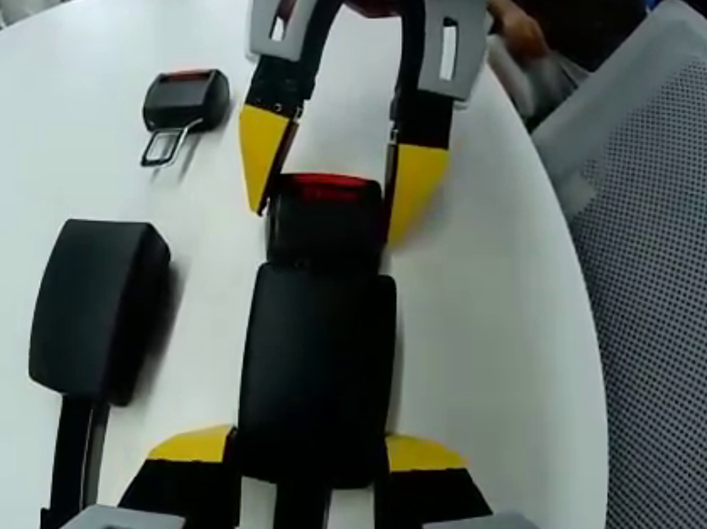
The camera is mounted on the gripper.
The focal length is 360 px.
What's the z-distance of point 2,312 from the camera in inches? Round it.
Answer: 5 in
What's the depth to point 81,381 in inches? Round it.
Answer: 4 in
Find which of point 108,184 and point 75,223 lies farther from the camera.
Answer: point 108,184
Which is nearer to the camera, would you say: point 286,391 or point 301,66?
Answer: point 286,391
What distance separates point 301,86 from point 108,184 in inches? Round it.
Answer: 5 in
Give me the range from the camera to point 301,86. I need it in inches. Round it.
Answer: 5 in
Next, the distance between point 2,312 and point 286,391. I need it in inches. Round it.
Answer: 7 in
